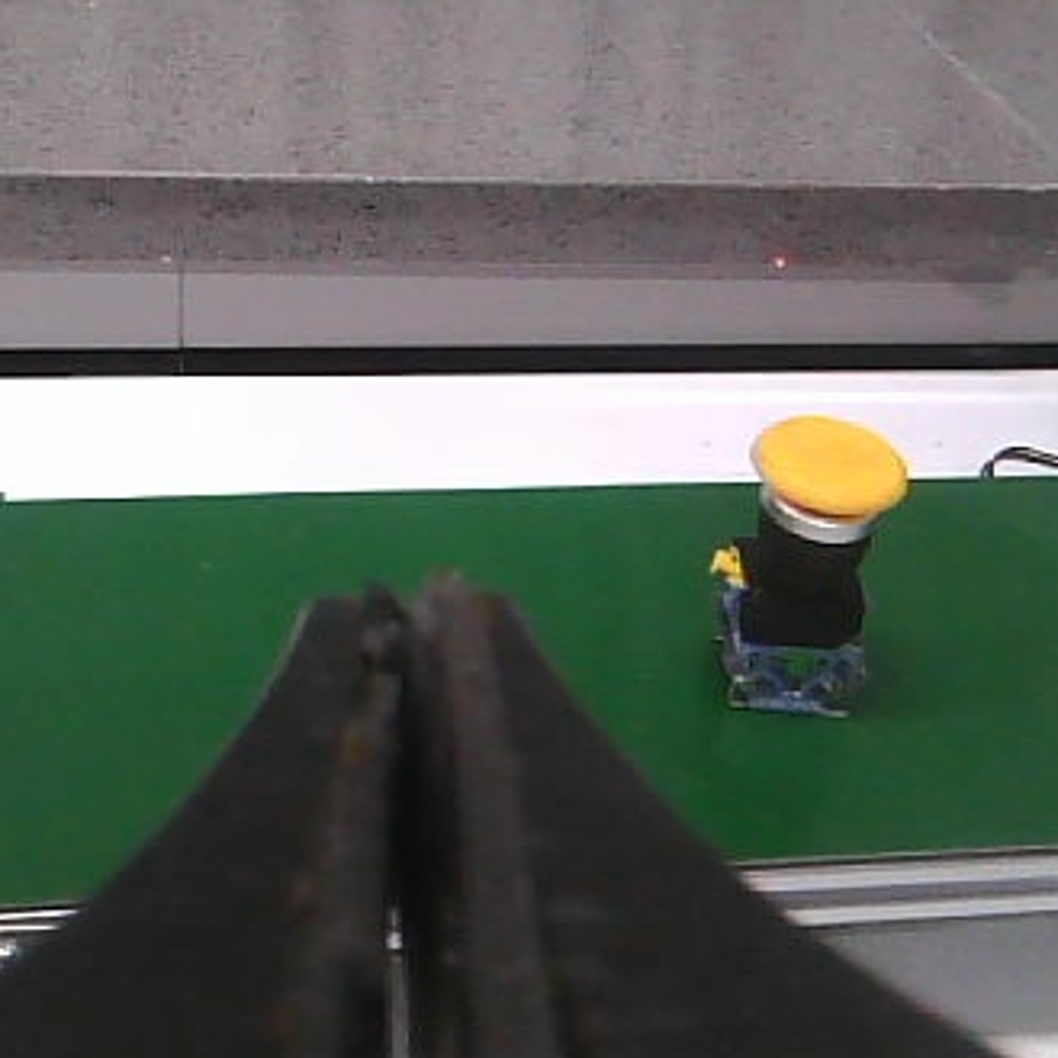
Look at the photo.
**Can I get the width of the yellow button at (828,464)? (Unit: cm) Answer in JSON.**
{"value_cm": 3.8}

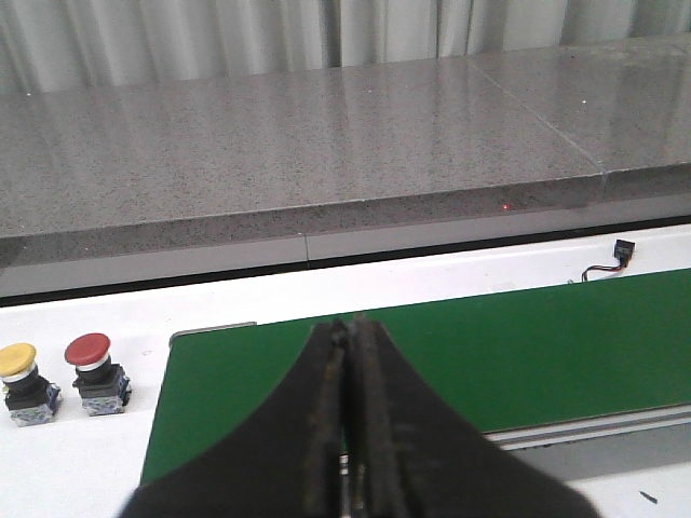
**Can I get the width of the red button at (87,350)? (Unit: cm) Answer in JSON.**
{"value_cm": 3.7}

